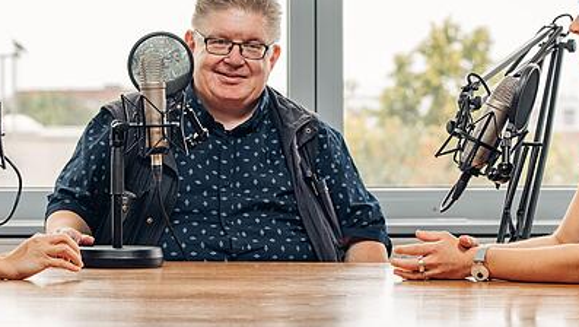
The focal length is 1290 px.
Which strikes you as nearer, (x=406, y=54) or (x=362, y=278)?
(x=362, y=278)

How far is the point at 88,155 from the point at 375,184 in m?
1.21

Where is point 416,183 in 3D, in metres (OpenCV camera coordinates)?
(0.39, 0.06, 3.96)

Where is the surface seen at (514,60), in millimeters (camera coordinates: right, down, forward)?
(527, -242, 3048)

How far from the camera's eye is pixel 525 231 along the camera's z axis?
3.17 metres

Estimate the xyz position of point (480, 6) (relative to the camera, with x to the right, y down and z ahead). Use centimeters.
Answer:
(57, -47, 389)

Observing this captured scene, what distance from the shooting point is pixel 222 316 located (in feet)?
5.68

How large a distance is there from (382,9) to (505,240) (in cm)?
83

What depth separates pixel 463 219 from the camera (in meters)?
3.92

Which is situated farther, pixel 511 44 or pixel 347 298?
pixel 511 44

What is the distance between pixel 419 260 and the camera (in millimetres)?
2297

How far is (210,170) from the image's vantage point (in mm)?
2997

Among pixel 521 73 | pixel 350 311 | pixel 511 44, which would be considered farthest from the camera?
pixel 511 44

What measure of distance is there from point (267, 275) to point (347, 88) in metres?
1.63

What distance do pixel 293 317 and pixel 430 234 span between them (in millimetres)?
695

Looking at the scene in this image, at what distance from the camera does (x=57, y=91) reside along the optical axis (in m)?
3.88

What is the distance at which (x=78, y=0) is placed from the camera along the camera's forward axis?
3857 millimetres

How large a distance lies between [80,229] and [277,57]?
2.06ft

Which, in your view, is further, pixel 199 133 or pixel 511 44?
pixel 511 44

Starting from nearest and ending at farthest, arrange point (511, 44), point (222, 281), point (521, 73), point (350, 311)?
point (350, 311), point (222, 281), point (521, 73), point (511, 44)

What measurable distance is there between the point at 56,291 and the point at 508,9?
223cm

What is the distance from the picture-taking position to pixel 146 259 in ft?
8.08

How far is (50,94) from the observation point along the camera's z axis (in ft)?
12.7
